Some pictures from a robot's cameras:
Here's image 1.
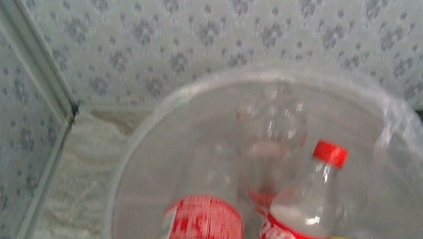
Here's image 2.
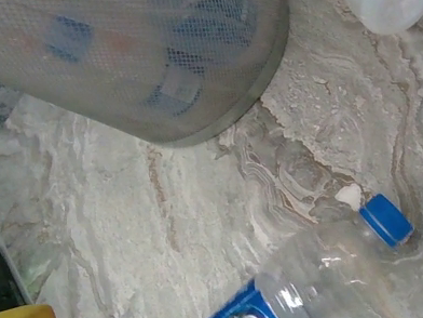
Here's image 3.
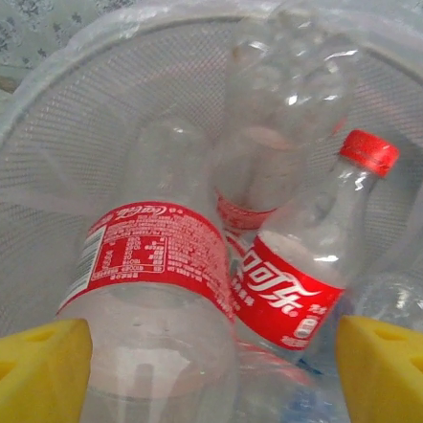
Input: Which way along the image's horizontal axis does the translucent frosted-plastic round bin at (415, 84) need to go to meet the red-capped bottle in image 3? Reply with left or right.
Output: left
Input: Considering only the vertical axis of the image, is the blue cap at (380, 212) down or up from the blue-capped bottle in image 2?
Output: up
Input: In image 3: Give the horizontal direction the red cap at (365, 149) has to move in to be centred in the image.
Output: left
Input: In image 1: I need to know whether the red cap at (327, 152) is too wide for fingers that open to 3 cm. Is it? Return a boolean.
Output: False
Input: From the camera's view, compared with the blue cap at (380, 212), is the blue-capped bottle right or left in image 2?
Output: left
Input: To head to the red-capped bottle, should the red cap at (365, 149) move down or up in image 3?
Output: down
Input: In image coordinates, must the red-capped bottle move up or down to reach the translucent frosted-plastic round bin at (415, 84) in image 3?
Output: up
